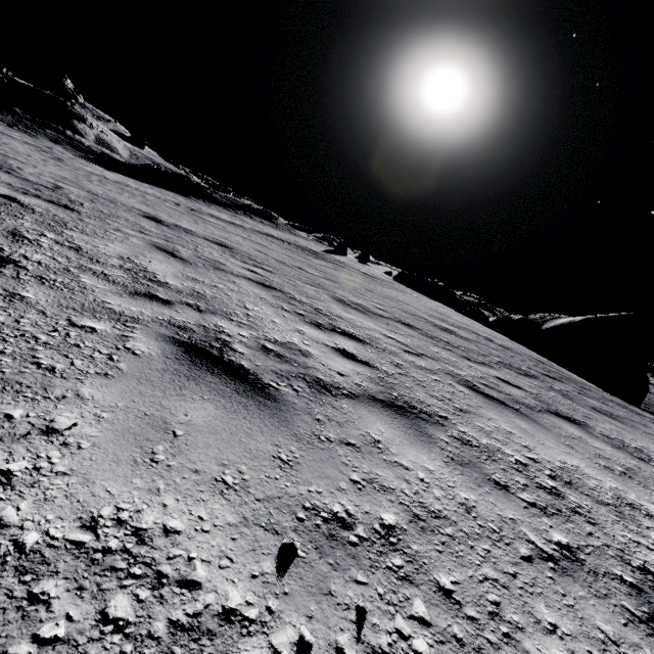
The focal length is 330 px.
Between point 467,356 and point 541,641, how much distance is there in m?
6.77

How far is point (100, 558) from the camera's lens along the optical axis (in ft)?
3.42

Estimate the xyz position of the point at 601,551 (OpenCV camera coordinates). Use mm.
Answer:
(1827, 1494, 2178)

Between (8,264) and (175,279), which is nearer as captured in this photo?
(8,264)

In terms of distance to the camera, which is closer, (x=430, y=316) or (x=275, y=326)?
(x=275, y=326)

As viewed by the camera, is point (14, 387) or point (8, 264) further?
point (8, 264)

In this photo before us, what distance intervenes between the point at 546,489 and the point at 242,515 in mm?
2614

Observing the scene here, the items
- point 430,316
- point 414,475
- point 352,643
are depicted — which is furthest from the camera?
point 430,316

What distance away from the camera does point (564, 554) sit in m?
1.99

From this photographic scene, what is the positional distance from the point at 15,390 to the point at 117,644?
126cm

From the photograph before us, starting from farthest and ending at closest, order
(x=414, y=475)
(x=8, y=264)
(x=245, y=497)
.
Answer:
(x=8, y=264) > (x=414, y=475) > (x=245, y=497)

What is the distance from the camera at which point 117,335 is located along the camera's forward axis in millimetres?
2395

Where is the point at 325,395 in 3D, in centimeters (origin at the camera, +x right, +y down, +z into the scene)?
(-1, 59, 279)

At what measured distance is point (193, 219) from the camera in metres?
14.5

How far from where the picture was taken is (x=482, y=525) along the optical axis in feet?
6.39

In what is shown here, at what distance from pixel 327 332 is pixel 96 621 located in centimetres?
405

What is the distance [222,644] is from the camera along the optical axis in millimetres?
958

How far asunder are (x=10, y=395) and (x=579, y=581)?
3.08m

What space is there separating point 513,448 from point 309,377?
2224 millimetres

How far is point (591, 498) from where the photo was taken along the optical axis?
2.91 m

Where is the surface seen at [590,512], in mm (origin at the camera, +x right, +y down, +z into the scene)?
(2126, 1499, 2643)

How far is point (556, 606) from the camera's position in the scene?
1580 millimetres

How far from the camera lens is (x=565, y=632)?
1462 millimetres
